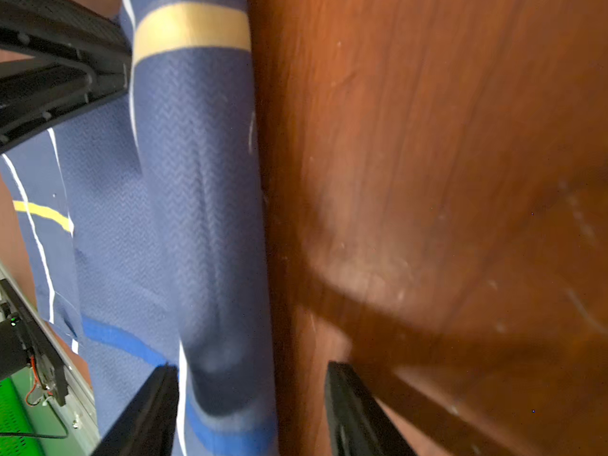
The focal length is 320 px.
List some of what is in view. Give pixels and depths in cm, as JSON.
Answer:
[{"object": "pillowcase", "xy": [203, 199], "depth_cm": 7.6}]

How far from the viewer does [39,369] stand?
36.4cm

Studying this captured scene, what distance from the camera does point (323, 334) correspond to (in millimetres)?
103

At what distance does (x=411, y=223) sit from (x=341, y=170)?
0.02m

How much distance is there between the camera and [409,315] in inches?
3.37

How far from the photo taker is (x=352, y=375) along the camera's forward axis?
0.300 feet

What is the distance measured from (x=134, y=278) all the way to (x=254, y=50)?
0.322 ft

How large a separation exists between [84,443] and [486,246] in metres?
0.46

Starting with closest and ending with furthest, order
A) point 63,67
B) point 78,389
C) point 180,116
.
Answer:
point 180,116
point 63,67
point 78,389

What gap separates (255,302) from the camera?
0.293ft

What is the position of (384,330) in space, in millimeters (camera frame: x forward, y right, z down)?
(91, 20, 25)

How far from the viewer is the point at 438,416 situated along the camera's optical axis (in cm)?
9.0

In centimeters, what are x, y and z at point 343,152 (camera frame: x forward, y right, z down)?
(8.1, 0.9, -1.8)

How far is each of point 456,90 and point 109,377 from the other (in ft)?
0.62

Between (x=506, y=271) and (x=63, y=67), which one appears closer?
(x=506, y=271)

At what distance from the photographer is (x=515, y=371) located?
0.253 ft

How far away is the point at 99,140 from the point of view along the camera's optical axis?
0.382 feet
